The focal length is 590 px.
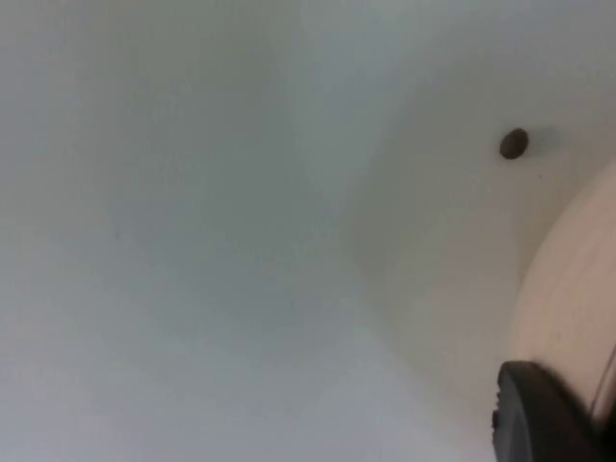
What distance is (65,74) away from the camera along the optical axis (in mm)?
164

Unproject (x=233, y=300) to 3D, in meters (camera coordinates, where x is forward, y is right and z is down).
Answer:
(0.176, -0.023, 0.018)

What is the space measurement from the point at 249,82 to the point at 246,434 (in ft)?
0.34

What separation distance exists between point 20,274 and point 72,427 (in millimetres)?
48

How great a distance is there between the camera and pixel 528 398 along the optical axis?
0.10 meters

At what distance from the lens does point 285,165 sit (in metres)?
0.17

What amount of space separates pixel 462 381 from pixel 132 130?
124 millimetres

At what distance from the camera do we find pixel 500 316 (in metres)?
0.18

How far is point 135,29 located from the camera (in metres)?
0.16

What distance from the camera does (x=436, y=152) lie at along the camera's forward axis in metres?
0.17

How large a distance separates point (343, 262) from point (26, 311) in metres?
0.09

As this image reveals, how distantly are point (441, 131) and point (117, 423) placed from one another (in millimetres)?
130

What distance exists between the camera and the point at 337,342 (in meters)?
0.18

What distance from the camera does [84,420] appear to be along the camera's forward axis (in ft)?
0.58

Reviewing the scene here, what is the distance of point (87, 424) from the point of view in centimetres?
17.8

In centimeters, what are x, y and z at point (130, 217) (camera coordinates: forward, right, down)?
(17.0, -5.2, -0.7)

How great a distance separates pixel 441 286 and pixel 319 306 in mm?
38

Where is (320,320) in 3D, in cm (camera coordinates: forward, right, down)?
(17.8, 0.3, 2.4)
